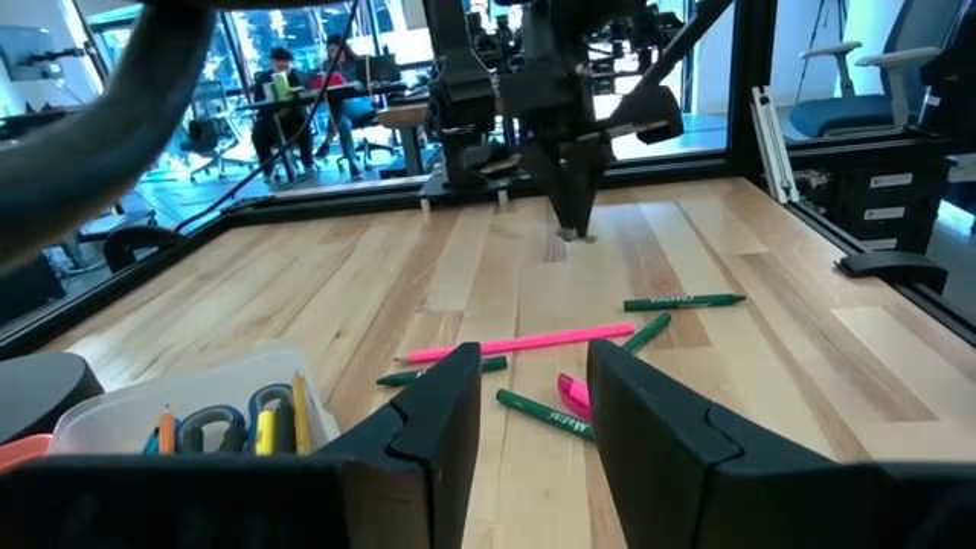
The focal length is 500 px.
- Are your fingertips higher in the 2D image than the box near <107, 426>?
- yes
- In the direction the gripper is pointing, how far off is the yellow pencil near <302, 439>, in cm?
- 12.7 cm
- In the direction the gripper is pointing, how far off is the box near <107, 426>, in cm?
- 14.4 cm
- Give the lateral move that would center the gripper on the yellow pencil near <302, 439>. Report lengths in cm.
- 11.4 cm to the left
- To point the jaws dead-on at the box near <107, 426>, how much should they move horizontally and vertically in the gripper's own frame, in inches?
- 9.4 in to the left; 4.9 in down
